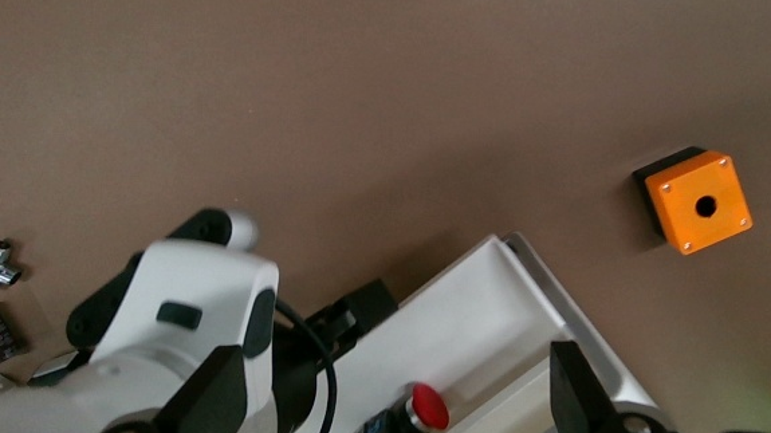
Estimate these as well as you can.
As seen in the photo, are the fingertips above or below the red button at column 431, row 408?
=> above
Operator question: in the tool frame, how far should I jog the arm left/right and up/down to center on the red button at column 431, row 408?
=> 0.5 inches right / 6.6 inches down
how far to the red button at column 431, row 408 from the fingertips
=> 11.5 inches
